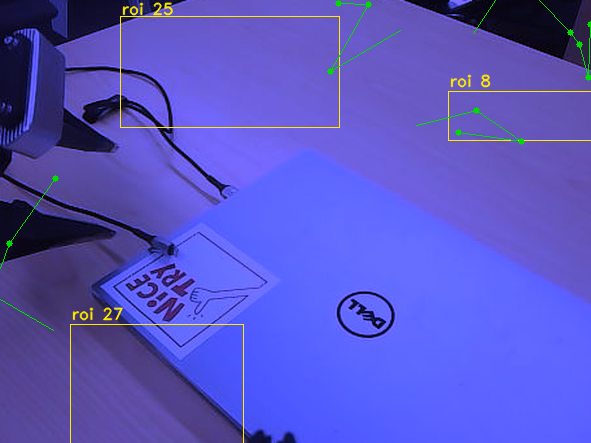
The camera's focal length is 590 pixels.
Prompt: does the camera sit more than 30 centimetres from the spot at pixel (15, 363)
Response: Yes

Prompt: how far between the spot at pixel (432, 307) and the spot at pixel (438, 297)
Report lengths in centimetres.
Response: Approximately 1.1 centimetres

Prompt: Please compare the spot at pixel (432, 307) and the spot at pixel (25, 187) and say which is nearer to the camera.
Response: The spot at pixel (432, 307)

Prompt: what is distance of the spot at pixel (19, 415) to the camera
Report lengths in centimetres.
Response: Approximately 37.5 centimetres

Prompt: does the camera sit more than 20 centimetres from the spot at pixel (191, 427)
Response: Yes

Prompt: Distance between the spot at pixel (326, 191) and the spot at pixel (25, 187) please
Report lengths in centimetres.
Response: Approximately 26.3 centimetres

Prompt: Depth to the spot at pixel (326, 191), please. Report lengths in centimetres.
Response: Approximately 50.0 centimetres

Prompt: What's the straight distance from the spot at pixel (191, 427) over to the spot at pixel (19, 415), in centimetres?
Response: Approximately 10.6 centimetres

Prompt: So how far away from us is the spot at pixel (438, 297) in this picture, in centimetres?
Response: Approximately 41.4 centimetres

